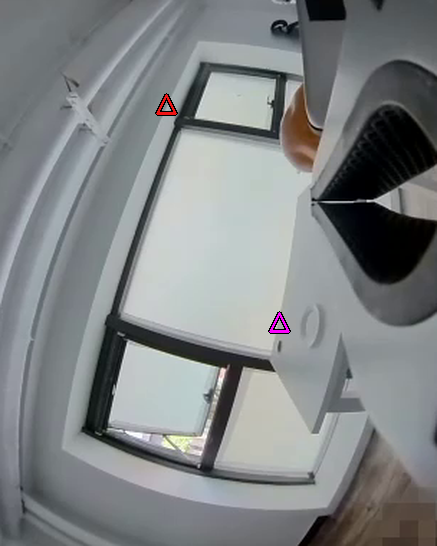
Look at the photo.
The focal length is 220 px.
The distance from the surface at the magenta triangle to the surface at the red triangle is 5.2 feet.
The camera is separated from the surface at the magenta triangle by 3.6 feet.
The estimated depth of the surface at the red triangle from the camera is 3.9 feet.
